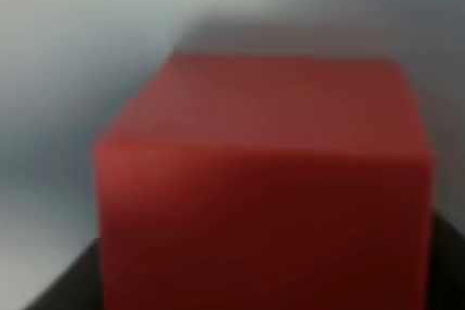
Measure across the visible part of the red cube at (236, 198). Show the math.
Physical size ≈ 4.1 cm
Endpoints: (97, 198), (432, 198)
Apparent size = 432 − 97 = 335 px
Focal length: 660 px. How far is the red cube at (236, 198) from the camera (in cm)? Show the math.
Depth = focal length × physical size / apparent size = 660 × 4.1 / 335 = 8.1 cm
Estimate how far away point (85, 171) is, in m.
0.136
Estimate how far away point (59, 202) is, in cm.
13.9
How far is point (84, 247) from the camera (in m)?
0.141
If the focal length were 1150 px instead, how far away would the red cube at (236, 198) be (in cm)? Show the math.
Depth = focal length × physical size / apparent size = 1150 × 4.1 / 335 = 14.1 cm
